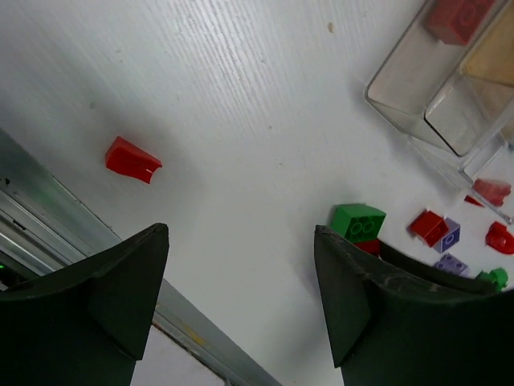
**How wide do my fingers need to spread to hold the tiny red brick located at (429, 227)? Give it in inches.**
1.5 inches

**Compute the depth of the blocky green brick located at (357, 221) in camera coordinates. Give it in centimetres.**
30.1 centimetres

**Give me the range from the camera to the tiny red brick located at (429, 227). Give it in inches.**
14.3 inches

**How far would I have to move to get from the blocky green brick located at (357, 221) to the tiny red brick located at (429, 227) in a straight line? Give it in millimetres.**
123 millimetres

